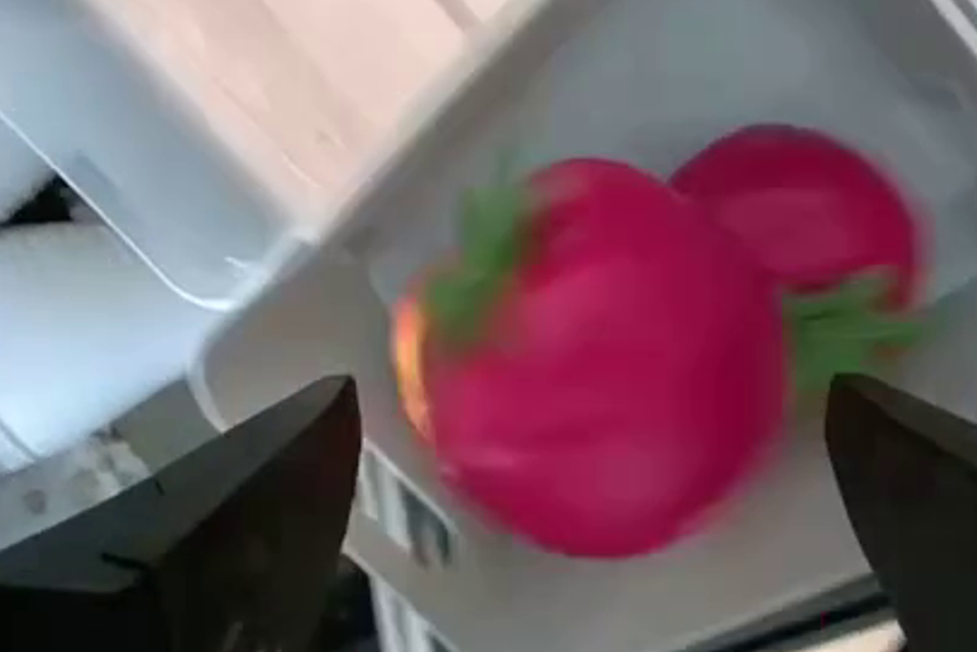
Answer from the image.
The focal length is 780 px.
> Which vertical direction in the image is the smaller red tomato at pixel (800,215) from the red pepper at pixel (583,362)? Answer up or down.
up
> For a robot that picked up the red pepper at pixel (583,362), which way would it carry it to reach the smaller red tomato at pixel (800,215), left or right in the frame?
right
